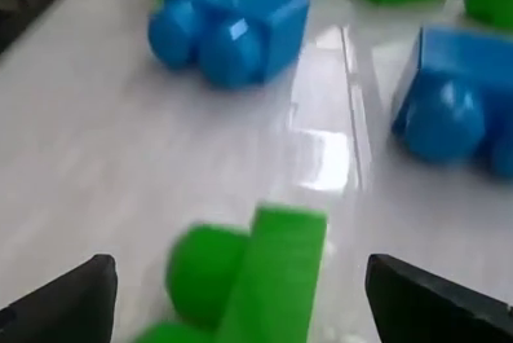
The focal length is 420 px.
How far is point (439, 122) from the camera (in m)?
0.16
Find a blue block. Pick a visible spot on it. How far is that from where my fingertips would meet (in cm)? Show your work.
Where the fingertips would meet: at (243, 279), depth ~ 10.9 cm
Blue block: at (226, 26), depth ~ 18.9 cm
Ahead = object depth - fingertip depth = 18.9 - 10.9 = 8.0 cm
Right of the fingertips ~ 0.0 cm
Down from the fingertips ~ -10.1 cm
Distance = sqrt(ahead**2 + right**2 + down**2) = sqrt(8.0**2 + 0.0**2 + (-10.1)**2) = 12.9 cm
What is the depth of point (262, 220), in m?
0.11
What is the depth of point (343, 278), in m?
0.14
